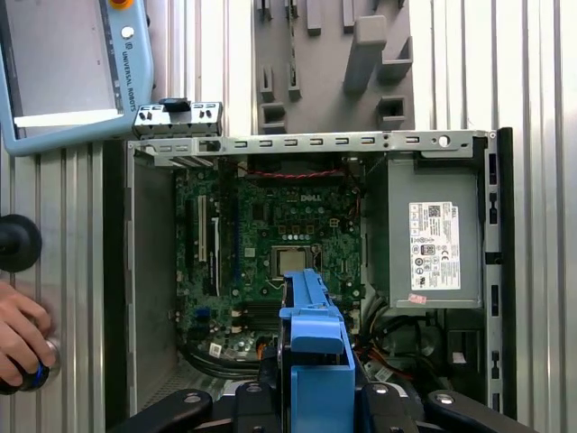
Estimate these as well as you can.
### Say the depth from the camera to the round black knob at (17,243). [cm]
49.7cm.

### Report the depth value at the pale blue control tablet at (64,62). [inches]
18.8in.

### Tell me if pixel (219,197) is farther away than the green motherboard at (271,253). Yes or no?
No.

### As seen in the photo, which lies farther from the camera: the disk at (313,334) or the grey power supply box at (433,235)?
The grey power supply box.

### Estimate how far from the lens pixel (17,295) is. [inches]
19.1in.

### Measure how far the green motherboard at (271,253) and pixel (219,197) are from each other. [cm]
10.8cm.

